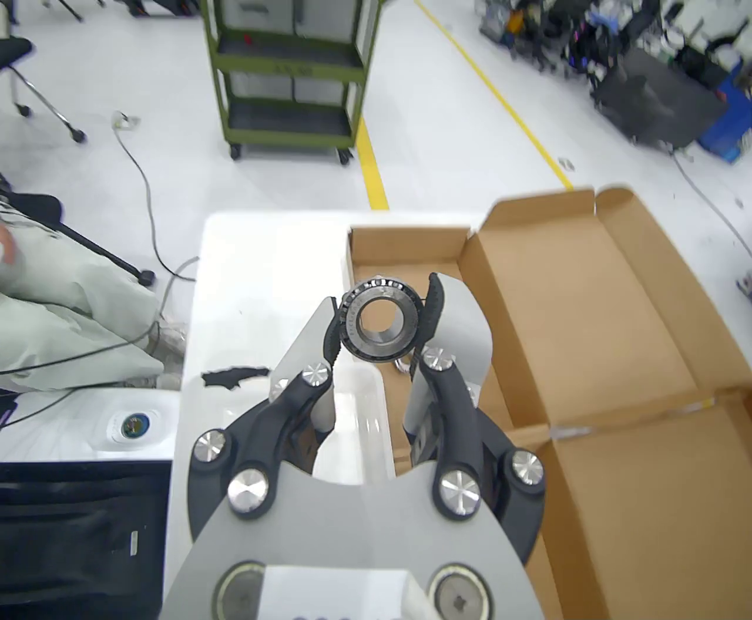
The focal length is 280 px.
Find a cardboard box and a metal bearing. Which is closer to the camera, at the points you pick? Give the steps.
Cardboard box: pixel (612, 343), depth ≈ 35.7 cm
Metal bearing: pixel (388, 345), depth ≈ 11.9 cm
Compare the depths: 11.9 < 35.7
Closer: metal bearing
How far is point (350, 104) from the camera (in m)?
1.44
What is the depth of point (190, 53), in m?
1.84
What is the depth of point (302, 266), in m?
0.46
